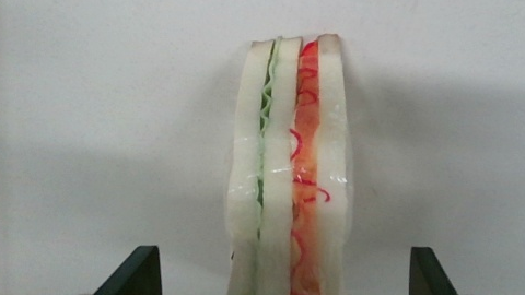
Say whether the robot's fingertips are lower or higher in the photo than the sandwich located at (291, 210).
The robot's fingertips are lower in the photo.
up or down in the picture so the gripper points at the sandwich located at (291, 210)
Head up to aim at the sandwich located at (291, 210).
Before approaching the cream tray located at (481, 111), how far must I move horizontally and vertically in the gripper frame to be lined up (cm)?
The in-plane displacement from the gripper axis to the cream tray located at (481, 111) amounts to 10.1 centimeters right and 4.3 centimeters up.
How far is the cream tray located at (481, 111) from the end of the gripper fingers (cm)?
13.3 centimeters away.
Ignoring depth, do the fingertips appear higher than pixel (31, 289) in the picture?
Yes.
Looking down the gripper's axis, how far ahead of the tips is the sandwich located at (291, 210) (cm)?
Around 0.8 centimeters to go.
